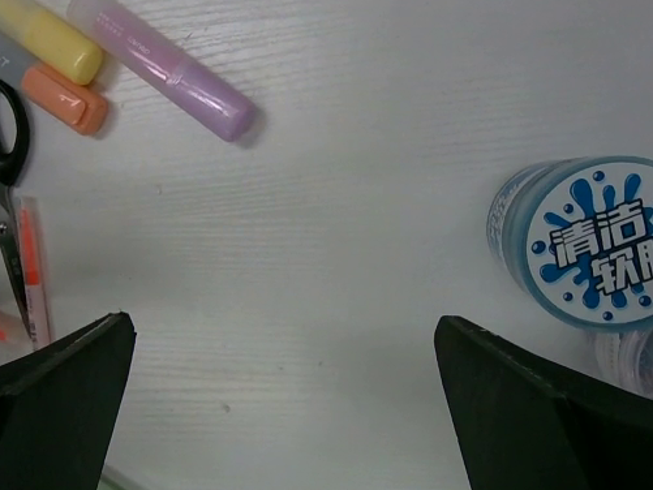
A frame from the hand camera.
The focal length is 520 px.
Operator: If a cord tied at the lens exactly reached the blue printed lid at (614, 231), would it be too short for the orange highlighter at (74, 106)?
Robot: yes
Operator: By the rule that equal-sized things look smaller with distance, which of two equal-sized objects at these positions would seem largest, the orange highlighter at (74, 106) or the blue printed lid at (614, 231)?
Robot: the blue printed lid
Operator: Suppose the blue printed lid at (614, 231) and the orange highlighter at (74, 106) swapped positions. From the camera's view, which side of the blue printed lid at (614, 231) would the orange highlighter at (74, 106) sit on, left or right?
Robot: right
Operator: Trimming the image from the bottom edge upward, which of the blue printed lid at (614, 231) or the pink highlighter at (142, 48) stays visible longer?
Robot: the pink highlighter
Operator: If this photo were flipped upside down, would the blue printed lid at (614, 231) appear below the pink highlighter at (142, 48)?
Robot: no
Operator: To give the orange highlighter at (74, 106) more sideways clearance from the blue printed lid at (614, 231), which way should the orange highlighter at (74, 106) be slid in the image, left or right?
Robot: left
